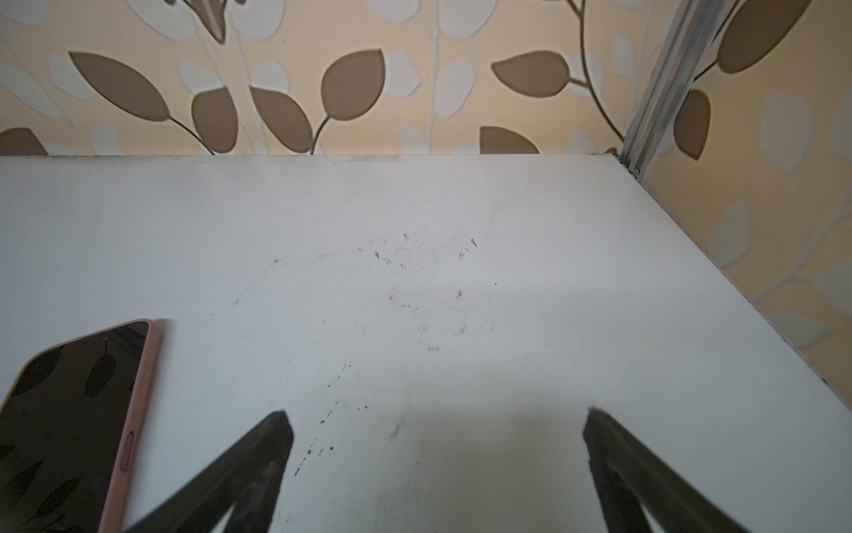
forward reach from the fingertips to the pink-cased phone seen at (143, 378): 8.4 centimeters
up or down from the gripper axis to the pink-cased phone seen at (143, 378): Down
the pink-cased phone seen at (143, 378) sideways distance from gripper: Left by 19.9 centimeters
